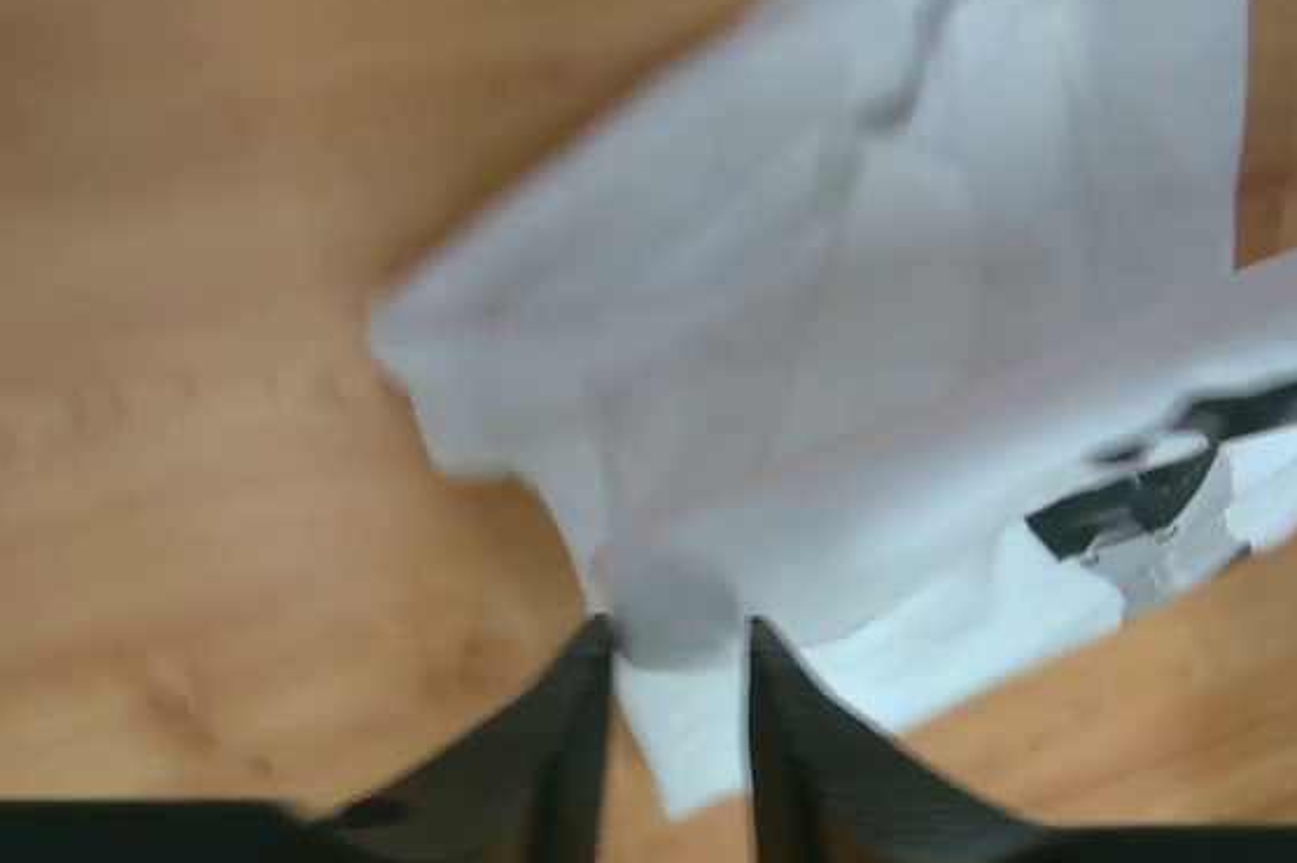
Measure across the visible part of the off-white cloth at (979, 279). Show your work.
Physical size ≈ 26.7 cm
Edge pixels: (572, 550), (1243, 104)
Apparent size = sqrt((1243 - 572)^2 + (550 - 104)^2) = 806 px
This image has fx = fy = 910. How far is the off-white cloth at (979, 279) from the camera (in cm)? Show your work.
Depth = focal length * physical size / apparent size = 910 * 26.7 / 806 = 30.1 cm
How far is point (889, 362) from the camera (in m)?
0.30
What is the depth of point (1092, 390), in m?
0.16
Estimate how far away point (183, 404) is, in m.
0.25
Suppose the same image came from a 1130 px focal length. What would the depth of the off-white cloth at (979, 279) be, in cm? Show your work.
Depth = focal length * physical size / apparent size = 1130 * 26.7 / 806 = 37.4 cm
